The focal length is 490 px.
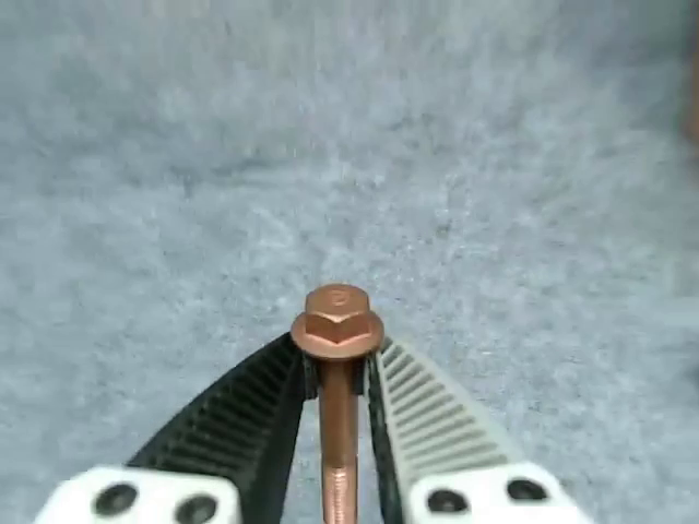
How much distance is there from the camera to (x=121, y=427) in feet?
0.733

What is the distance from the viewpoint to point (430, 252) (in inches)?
7.39

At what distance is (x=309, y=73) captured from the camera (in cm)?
17.8

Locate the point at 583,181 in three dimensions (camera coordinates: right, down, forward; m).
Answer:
(0.083, -0.028, 0.175)

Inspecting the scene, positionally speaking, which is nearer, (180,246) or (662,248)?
(662,248)

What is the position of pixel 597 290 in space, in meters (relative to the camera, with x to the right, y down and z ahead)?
(0.092, 0.011, 0.183)

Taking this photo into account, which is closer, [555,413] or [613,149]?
[613,149]

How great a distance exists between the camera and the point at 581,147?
173 millimetres

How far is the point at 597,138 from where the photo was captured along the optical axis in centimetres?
17.1

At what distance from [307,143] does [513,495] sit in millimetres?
141

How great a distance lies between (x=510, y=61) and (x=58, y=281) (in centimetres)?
20.0

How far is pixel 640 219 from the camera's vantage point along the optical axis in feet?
0.577

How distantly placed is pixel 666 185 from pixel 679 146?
0.013 m

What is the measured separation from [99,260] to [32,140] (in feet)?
0.178

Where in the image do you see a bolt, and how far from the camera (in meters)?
(336,329), 0.113 meters

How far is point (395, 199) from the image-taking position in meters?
0.185

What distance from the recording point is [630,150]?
0.171 metres
